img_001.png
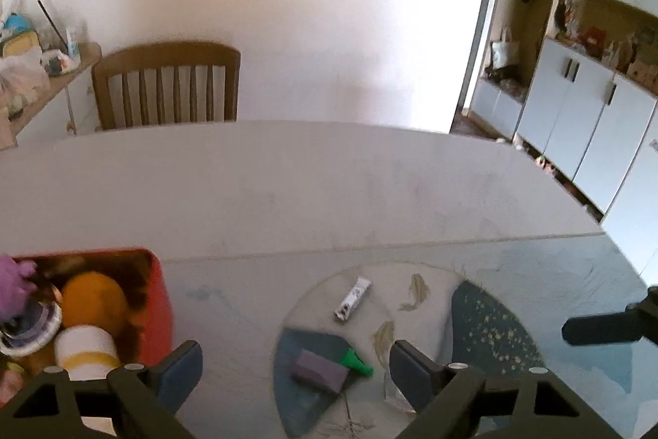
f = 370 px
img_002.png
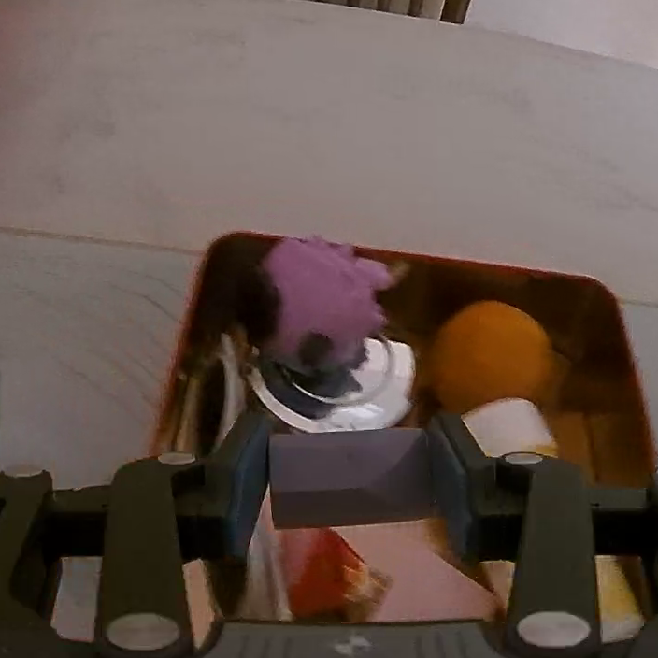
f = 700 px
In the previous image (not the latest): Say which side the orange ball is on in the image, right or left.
Left.
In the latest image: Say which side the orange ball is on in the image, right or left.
Right.
